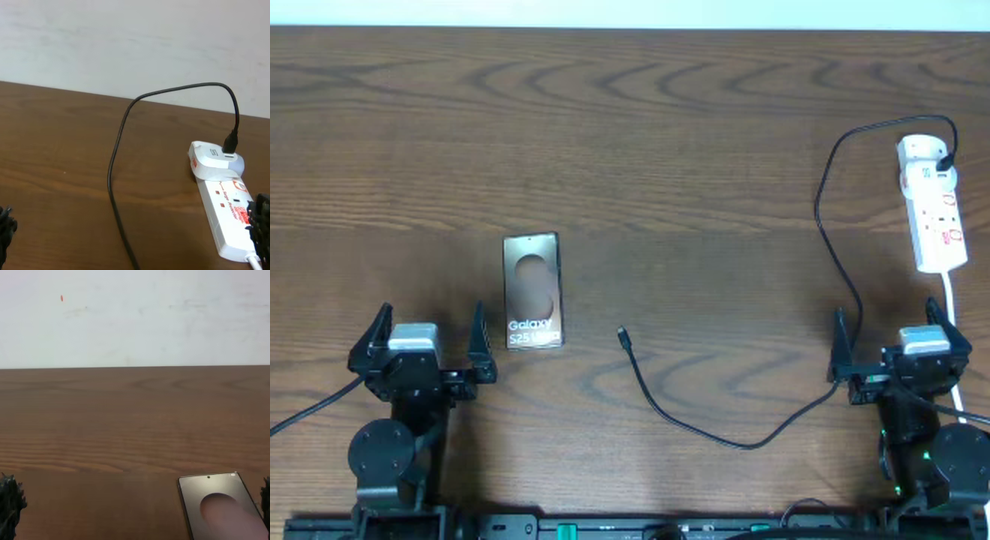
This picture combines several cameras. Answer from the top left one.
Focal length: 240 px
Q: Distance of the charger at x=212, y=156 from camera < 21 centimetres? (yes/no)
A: no
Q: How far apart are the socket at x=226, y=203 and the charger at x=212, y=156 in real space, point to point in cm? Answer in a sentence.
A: The charger at x=212, y=156 lies at a distance from the socket at x=226, y=203 of about 6.4 centimetres.
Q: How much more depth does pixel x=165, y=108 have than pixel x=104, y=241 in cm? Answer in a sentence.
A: The depth gap between pixel x=104, y=241 and the farther pixel x=165, y=108 is 32.8 centimetres.
